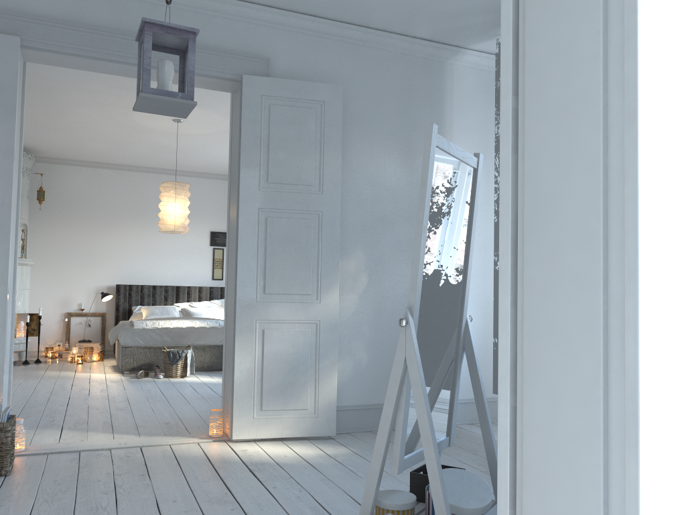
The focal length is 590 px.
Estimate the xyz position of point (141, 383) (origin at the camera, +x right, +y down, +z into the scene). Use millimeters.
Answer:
(-2077, 1183, 6128)

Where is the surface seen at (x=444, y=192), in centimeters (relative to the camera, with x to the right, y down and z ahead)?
(35, -26, 206)

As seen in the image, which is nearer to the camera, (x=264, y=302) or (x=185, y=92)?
(x=185, y=92)

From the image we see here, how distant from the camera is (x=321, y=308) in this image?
3.89 metres

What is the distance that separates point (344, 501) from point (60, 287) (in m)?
7.11

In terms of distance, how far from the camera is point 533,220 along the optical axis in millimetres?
1232

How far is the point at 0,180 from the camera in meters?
3.27

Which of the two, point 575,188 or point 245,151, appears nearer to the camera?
point 575,188

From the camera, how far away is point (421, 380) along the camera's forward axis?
1855 mm

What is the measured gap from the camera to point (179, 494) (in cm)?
275

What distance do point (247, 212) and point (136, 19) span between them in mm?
1360

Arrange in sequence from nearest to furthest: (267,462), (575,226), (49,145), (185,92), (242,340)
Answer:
(575,226), (185,92), (267,462), (242,340), (49,145)

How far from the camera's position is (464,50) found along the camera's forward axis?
4463 mm

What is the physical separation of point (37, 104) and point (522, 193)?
239 inches

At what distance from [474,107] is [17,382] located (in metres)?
5.12

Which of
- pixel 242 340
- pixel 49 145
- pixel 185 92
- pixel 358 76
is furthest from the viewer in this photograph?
pixel 49 145

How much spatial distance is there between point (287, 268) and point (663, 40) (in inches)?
118

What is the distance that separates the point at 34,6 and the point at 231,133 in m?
1.35

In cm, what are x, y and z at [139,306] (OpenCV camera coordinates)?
(-296, 56, 865)

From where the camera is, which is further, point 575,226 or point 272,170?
point 272,170

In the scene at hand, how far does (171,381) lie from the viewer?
20.6ft

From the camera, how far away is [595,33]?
1096mm

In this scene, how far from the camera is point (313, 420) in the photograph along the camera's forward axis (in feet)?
12.6
